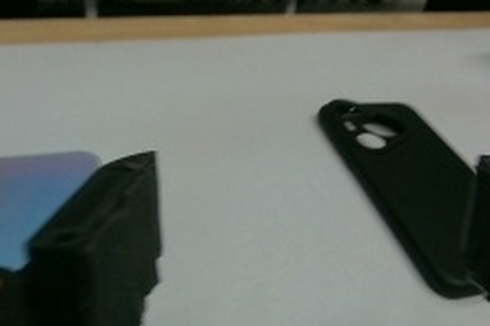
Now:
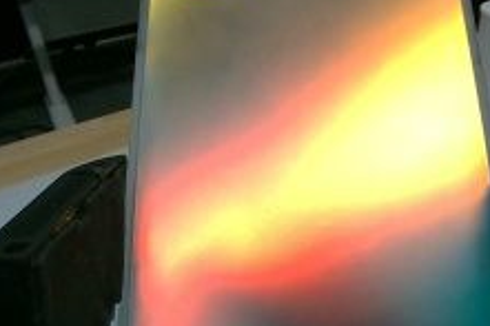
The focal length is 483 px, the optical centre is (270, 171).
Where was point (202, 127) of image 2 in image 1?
out of view
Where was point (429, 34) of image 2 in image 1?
out of view
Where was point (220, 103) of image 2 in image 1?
out of view
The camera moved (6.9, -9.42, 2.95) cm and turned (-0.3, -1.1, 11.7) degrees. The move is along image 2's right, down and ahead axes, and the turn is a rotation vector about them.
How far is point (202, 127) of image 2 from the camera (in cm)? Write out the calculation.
Same point in image 1: out of view, so can't triangulate
Estimated depth ≈ 8.6 cm
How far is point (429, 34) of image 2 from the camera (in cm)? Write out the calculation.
Same point in image 1: out of view, so can't triangulate
Estimated depth ≈ 9.1 cm
